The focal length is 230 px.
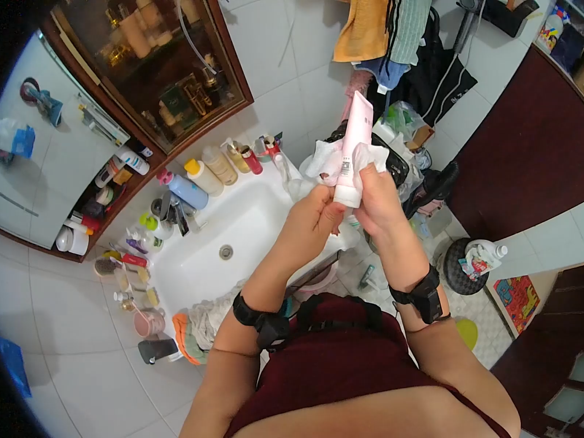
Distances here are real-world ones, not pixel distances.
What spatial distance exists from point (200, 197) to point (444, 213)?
1.25m

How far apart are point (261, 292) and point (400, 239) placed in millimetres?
197

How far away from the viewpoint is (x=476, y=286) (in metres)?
0.89

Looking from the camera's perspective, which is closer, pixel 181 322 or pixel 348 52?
pixel 348 52

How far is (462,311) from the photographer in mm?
1073

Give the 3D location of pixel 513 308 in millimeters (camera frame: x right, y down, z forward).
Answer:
(1528, 636, 890)

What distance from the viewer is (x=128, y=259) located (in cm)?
69.6

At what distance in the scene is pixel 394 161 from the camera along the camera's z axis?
2.112ft

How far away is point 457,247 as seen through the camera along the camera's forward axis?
3.183 ft

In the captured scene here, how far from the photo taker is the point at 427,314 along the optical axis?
0.821 ft

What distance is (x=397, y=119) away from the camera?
0.77 m

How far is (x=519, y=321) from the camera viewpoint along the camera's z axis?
830 millimetres

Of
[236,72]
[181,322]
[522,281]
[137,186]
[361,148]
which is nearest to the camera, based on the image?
[361,148]

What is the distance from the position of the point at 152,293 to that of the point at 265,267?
2.268ft

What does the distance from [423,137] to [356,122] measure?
847mm

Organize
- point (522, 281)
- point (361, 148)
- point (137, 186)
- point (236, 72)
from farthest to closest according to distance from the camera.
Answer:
point (522, 281)
point (137, 186)
point (236, 72)
point (361, 148)

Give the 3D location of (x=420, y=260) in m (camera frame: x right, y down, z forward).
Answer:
(0.178, 0.058, 0.276)

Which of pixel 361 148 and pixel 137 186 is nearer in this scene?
pixel 361 148

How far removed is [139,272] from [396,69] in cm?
115.6

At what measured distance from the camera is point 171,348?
63.7cm

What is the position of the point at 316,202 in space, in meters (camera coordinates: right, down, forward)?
(0.029, -0.020, 0.274)

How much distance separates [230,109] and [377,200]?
435 millimetres

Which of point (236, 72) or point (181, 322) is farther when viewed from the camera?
point (181, 322)
